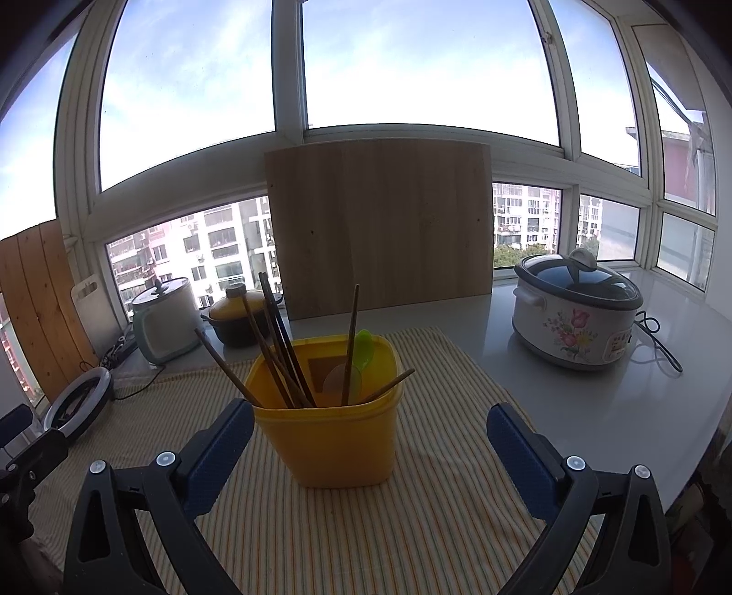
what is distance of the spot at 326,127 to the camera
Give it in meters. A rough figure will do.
0.59 m
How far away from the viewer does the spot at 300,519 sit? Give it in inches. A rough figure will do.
9 in
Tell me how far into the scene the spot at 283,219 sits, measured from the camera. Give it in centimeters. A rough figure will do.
59 cm
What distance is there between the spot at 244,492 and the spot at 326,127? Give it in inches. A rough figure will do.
30 in
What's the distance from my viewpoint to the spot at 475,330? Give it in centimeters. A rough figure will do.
57 cm
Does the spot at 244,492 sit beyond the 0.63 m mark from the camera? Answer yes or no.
no
